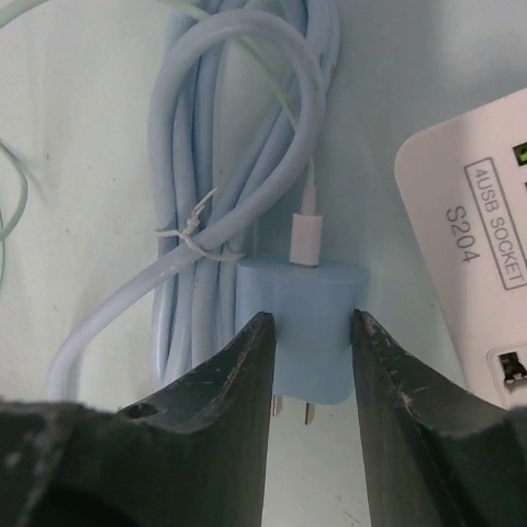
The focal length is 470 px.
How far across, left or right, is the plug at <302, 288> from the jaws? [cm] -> Left by 0.3 cm
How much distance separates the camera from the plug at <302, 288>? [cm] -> 14.2 cm
